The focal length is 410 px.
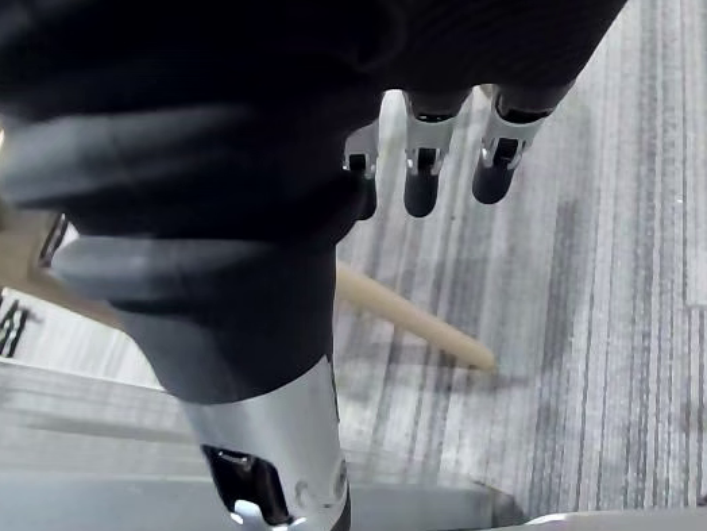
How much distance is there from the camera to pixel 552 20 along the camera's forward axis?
0.209 feet

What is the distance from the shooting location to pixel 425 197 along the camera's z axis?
18.4 cm

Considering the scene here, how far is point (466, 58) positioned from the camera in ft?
0.226

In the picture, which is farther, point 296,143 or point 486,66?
point 486,66

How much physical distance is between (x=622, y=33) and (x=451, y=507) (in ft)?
1.773

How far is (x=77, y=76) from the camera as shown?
40mm

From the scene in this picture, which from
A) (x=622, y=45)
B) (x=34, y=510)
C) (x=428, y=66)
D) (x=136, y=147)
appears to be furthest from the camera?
(x=622, y=45)

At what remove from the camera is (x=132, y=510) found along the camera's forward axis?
0.179m

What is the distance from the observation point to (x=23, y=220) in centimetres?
19.0

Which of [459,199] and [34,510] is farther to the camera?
[459,199]

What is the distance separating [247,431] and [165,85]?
46mm

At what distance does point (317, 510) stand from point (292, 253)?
4.7cm

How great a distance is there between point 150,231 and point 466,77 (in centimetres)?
5.9

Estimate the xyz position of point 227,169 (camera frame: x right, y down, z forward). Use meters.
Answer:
(-0.014, -0.010, 0.045)

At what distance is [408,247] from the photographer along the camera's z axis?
1.903 feet

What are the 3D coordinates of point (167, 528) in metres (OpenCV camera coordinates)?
(-0.087, 0.123, 0.185)

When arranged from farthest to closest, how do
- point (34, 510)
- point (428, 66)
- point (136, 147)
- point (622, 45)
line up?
point (622, 45) > point (34, 510) > point (428, 66) > point (136, 147)

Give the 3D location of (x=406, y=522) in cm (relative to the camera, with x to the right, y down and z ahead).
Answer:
(4.0, 19.3, 29.4)

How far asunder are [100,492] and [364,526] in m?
0.167

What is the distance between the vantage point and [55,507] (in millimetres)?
161

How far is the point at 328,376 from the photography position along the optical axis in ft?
0.218

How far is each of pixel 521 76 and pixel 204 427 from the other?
0.269 ft
